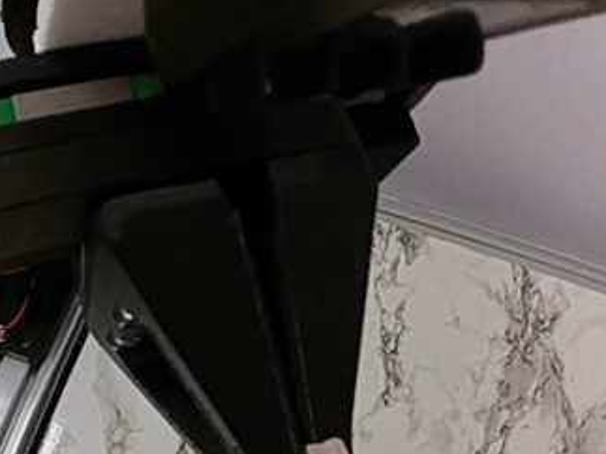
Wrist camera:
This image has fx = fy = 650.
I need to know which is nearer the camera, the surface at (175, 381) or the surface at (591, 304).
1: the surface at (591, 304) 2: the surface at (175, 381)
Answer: 2: the surface at (175, 381)
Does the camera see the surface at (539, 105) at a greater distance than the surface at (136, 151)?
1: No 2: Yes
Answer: 2: Yes
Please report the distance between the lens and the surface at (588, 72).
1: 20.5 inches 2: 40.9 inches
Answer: 1: 20.5 inches
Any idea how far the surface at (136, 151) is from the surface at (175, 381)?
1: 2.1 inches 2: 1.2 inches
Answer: 1: 2.1 inches
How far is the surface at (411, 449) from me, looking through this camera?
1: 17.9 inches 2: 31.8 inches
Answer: 1: 17.9 inches
